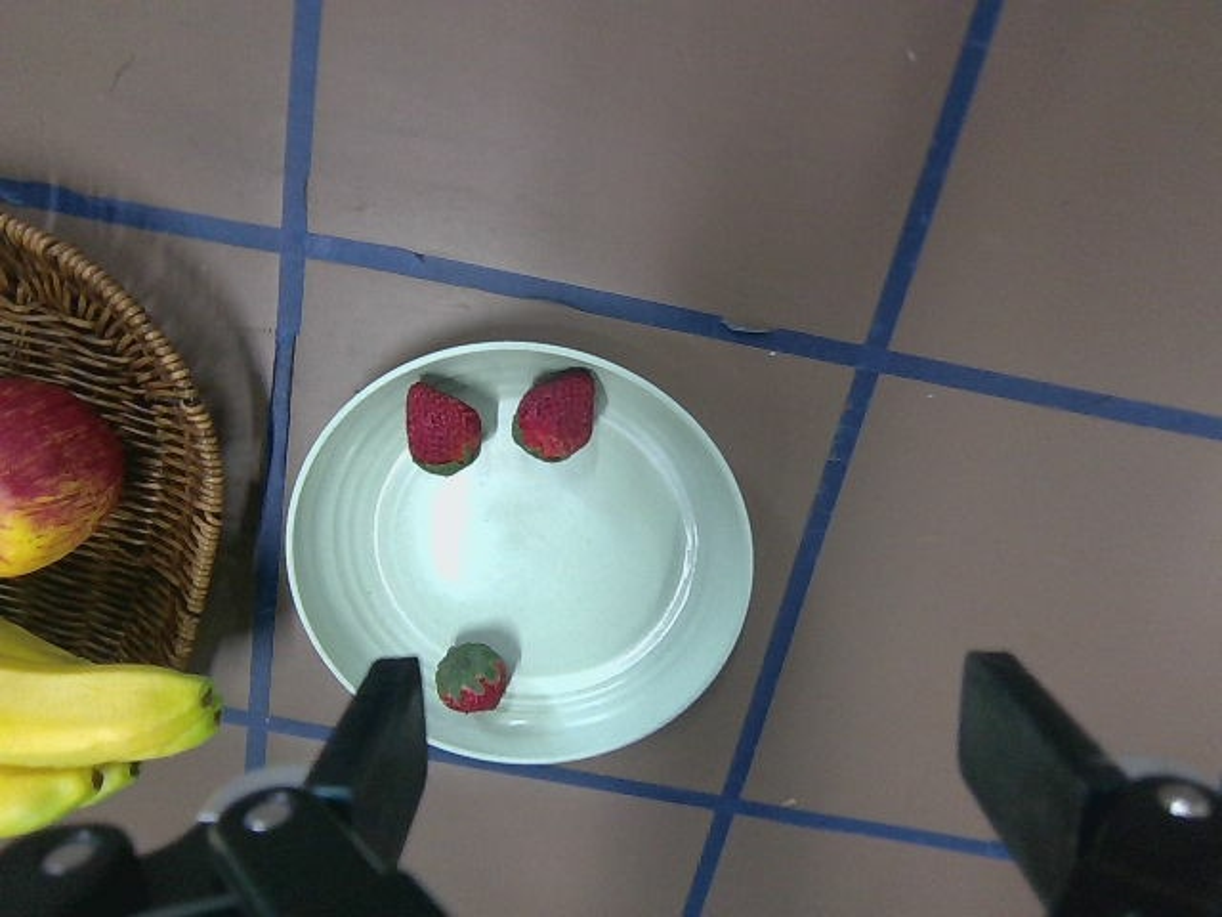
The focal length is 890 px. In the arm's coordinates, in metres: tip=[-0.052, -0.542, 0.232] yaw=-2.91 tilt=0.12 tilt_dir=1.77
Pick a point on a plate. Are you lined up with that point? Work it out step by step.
Plate: at (707, 574)
Spot straight below the gripper: (666, 374)
Gap right in the image: about 0.017 m
Gap up in the image: about -0.085 m
Image right, in the arm's axes = (cos(yaw), sin(yaw)) = (cos(-2.91), sin(-2.91)) = (-0.973, -0.230)
Image up, in the arm's axes = (-sin(yaw), cos(yaw)) = (0.230, -0.973)
Move = gap right * image right + gap up * image up = 0.017 * (-0.973, -0.230) + (-0.085) * (0.230, -0.973) = (-0.036, 0.079) m
New position = tip + move = (-0.052, -0.542) + (-0.036, 0.079) = (-0.088, -0.463) m
Distance to move = sqrt((-0.036)^2 + 0.079^2) = 0.087 m
Lined up (within 0.02 m)? 0.087 >= 0.02, so no
